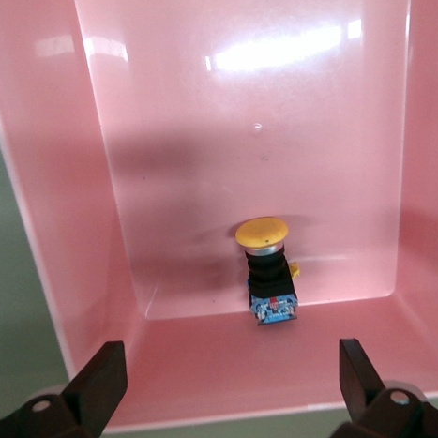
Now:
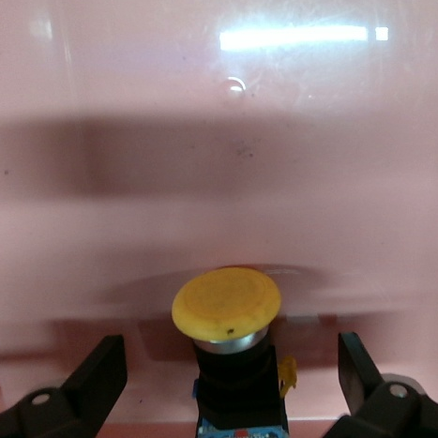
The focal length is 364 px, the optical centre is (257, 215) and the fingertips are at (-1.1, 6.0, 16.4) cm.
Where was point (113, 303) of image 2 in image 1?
[199, 244]
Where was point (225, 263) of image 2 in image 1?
[257, 216]
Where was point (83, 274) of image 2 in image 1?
[183, 227]
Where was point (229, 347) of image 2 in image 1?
[265, 251]
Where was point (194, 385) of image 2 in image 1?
[247, 280]
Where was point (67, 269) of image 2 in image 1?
[174, 225]
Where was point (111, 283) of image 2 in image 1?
[197, 232]
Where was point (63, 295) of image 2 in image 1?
[172, 240]
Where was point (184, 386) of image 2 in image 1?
[239, 290]
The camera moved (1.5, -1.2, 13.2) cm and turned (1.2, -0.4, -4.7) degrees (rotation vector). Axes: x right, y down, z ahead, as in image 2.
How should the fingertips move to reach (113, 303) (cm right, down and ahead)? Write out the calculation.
Match in image 1: (199, 244)
Lens distortion: small
Without the rotation = (199, 244) rotated by (-1.2, 0.4, 4.7) degrees = (199, 247)
Parallax in x = 199 - 113 = 86 px
Pixels from centre = 199 - 257 = -58 px
Depth = (focal length · move right - pixels from centre · move ahead) / parallax = (364 · 1.5 - (-58) · 13.2) / 86 = (546 - (-765.6)) / 86 = 1311.6 / 86 = 15.3 cm
Right of the camera = (x - centre x) · depth / focal length = (113 - 257) · 15.3 / 364 = -6.1 cm
Down from the camera = (y - centre y) · depth / focal length = (303 - 215) · 15.3 / 364 = 3.7 cm
Offset = (right, down, depth) - fingertips = (-6.1, 3.7, 15.3) - (-1.1, 6.0, 16.4) = (-5.0, -2.3, -1.1) cm
Between the fingers? no
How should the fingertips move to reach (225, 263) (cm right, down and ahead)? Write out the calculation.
Match in image 1: (257, 216)
Lens distortion: small
Without the rotation = (257, 216) rotated by (-1.2, 0.4, 4.7) degrees = (259, 224)
Parallax in y = 224 - 263 = -39 px
Pixels from centre = 224 - 215 = 9 px
Depth = (focal length · move down - pixels from centre · move ahead) / parallax = (364 · (-1.2) - 9 · 13.2) / (-39) = (-436.8 - 118.8) / (-39) = -555.6 / (-39) = 14.2 cm
Right of the camera = (x - centre x) · depth / focal length = (225 - 257) · 14.2 / 364 = -1.2 cm
Down from the camera = (y - centre y) · depth / focal length = (263 - 215) · 14.2 / 364 = 1.9 cm
Offset = (right, down, depth) - fingertips = (-1.2, 1.9, 14.2) - (-1.1, 6.0, 16.4) = (-0.1, -4.1, -2.2) cm
Between the fingers? no
